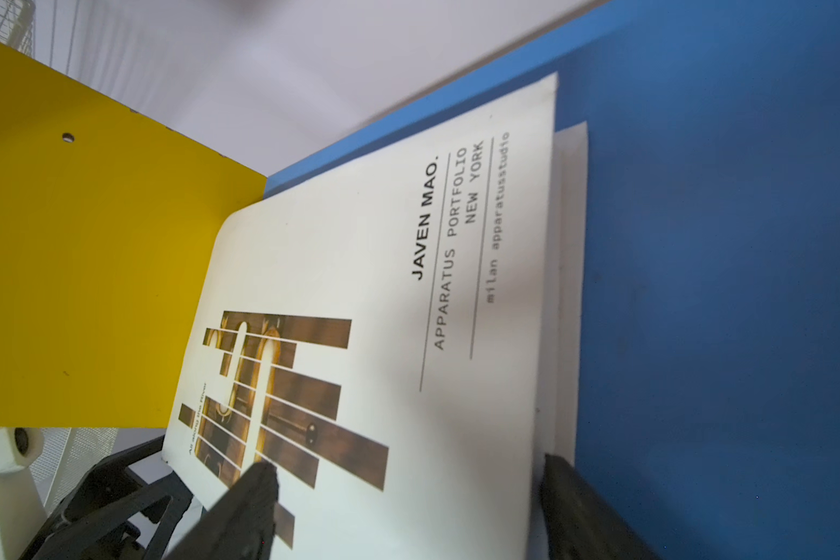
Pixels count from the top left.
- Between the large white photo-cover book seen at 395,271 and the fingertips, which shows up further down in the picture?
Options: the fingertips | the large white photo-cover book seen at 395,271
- the fingertips
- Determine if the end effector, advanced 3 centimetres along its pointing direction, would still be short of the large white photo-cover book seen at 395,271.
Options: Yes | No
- Yes
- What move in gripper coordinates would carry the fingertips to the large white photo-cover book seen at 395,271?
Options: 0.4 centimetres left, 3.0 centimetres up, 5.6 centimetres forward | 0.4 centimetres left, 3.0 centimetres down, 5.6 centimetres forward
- 0.4 centimetres left, 3.0 centimetres up, 5.6 centimetres forward
